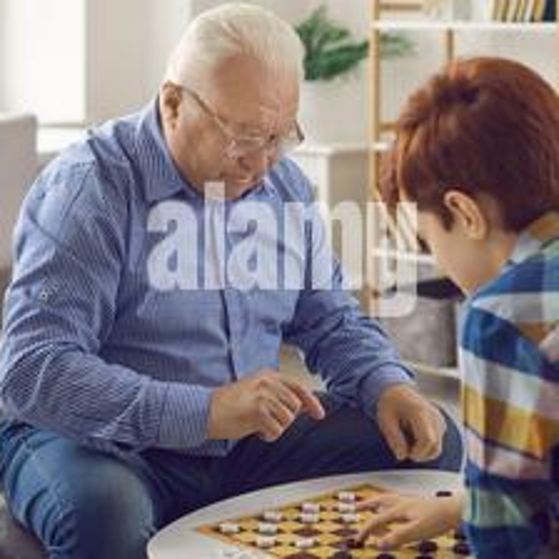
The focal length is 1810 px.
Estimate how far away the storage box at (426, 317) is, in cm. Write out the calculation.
Endpoints: (434, 277), (434, 367)
True size ≈ 24.1 cm
Apparent size = 367 - 277 = 90 px
Distance = focal length × true size / apparent size = 1810 × 24.1 / 90 = 484.7 cm
